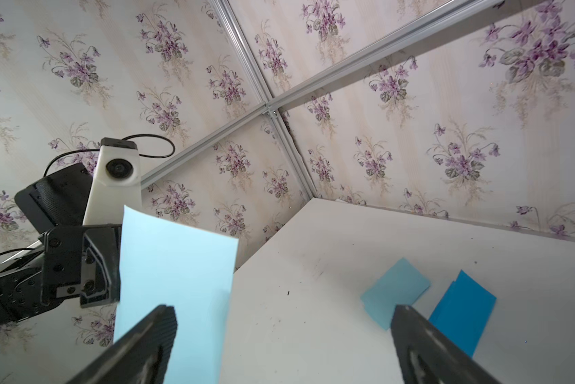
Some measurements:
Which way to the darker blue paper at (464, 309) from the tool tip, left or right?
Right.

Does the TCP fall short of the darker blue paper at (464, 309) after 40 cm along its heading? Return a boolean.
False

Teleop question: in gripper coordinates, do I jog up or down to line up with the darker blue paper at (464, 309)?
Down.

